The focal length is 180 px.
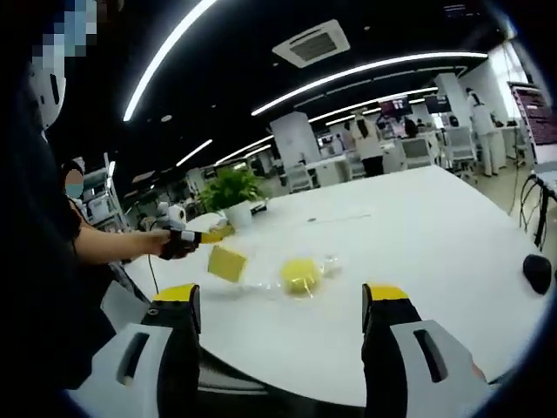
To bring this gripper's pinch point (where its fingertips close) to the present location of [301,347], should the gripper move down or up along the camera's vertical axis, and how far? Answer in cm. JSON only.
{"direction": "down", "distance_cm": 15.9}

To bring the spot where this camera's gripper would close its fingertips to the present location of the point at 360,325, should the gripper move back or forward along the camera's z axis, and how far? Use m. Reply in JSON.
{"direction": "forward", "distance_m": 0.090}

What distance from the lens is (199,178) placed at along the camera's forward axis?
208.13 inches

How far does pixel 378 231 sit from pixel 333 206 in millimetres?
343

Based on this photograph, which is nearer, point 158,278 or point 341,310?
point 341,310

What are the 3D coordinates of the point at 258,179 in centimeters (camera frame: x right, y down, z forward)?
(-12.3, -14.6, 101.6)

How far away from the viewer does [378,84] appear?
4.272 m

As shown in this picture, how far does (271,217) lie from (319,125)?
5.526 m

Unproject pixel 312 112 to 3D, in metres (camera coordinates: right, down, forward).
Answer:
(1.068, -3.115, 5.537)

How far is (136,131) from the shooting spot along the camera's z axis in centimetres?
276.7

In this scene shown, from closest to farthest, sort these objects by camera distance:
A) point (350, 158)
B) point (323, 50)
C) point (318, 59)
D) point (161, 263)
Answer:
point (161, 263) < point (323, 50) < point (318, 59) < point (350, 158)

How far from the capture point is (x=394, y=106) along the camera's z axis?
2.408m

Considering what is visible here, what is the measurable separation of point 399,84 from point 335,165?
477.2 centimetres

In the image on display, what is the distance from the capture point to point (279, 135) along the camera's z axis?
547.1 cm

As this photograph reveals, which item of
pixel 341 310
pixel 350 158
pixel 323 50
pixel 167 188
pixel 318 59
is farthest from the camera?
pixel 167 188

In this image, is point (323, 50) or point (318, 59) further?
point (318, 59)

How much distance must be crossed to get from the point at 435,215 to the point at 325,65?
12.568ft

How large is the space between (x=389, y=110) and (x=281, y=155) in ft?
11.815

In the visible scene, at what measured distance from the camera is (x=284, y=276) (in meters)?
0.369

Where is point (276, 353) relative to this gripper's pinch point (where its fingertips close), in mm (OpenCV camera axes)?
(-17, 173, 88)

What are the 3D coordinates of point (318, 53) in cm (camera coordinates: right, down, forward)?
(55.5, -222.2, 195.7)

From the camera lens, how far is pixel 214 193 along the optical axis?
924mm

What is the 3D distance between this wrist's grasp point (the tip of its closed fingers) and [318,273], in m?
0.260

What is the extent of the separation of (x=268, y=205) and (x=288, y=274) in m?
0.922

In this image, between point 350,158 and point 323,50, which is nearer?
point 323,50

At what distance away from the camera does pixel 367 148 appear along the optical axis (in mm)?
2410

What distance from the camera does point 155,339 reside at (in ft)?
0.155
